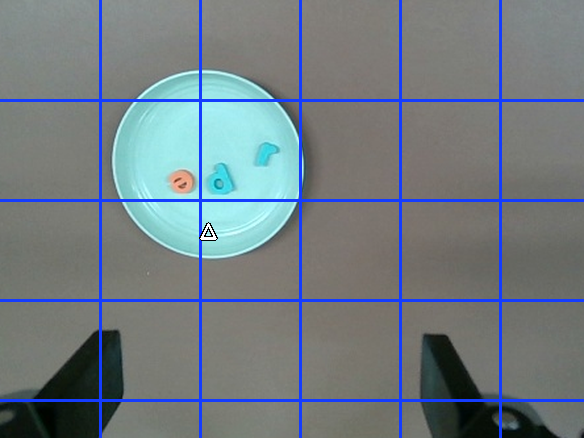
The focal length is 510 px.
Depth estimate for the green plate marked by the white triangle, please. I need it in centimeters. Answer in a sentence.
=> I'd estimate 55.7 cm.
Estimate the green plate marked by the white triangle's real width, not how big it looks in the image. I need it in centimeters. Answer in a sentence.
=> It measures about 20.0 cm.
